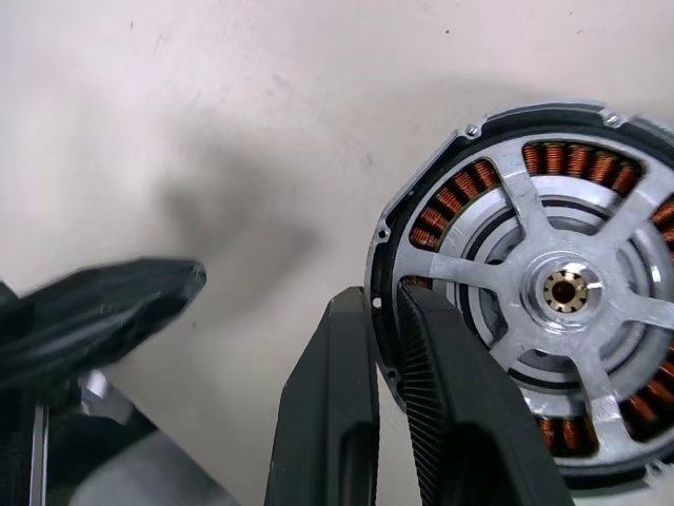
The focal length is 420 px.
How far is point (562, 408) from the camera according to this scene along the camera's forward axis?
0.290 feet

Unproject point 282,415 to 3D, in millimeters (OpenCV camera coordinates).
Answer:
(-7, 24, 61)

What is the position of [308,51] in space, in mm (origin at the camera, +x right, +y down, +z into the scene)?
(-11, -89, 183)

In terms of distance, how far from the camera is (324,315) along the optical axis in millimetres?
80

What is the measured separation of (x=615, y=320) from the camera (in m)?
0.08

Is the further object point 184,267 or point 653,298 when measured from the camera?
point 184,267

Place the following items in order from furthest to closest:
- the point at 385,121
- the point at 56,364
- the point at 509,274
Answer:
the point at 385,121, the point at 56,364, the point at 509,274

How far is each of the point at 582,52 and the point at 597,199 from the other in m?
0.07

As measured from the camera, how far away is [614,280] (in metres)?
0.08

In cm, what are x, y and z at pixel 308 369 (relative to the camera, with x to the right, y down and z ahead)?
(-0.4, 1.9, 6.8)

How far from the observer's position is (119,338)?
0.403 ft

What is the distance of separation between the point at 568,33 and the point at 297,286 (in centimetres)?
12.9

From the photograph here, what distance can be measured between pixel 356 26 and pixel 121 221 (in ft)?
0.49

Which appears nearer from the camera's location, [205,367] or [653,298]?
[653,298]

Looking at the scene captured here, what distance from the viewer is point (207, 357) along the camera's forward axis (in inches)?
6.88

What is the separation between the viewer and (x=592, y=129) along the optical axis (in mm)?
89

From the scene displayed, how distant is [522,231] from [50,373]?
0.13 m

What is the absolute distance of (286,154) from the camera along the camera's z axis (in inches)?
7.02

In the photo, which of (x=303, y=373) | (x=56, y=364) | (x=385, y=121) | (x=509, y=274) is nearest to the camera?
(x=303, y=373)

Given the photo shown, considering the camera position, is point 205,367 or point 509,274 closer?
point 509,274

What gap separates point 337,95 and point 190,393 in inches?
5.54

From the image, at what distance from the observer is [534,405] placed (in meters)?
0.09

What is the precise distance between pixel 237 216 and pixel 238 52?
8.3cm
